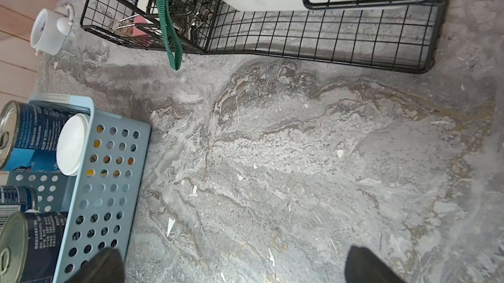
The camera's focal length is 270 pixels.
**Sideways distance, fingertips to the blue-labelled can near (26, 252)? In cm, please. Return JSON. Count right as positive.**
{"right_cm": -20.1}

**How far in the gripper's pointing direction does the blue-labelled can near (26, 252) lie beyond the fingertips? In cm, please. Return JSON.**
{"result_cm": 10.7}

